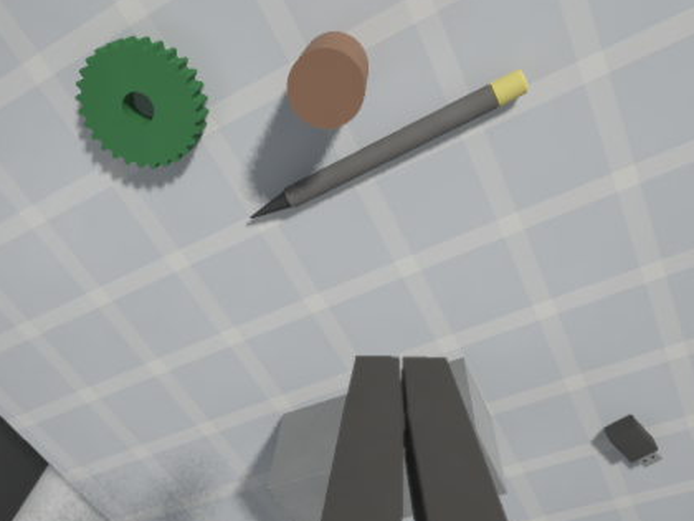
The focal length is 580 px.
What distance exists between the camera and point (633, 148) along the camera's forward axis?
273 mm

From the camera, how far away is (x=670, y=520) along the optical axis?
0.39 metres

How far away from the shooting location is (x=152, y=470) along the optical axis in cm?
40.2

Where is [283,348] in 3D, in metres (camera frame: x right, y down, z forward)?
(-0.038, 0.052, 0.342)

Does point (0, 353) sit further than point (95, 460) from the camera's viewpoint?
No

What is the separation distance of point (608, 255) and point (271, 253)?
0.18 m

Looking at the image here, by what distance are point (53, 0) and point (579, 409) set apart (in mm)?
352

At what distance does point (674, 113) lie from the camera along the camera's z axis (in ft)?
0.87

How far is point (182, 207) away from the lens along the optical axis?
11.89 inches

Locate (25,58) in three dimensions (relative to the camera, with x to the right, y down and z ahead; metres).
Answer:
(-0.150, -0.094, 0.271)

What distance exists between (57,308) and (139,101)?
14.1 cm

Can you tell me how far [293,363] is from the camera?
0.35 metres

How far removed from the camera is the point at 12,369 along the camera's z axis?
1.195ft

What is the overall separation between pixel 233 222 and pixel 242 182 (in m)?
0.02

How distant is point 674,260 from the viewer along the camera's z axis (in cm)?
29.9

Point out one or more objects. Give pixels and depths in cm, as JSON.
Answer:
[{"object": "cylinder", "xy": [329, 80], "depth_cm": 22.4}, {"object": "gear", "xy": [121, 111], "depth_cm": 26.6}, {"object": "plug", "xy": [633, 440], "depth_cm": 34.5}, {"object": "marker", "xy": [400, 143], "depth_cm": 26.7}]
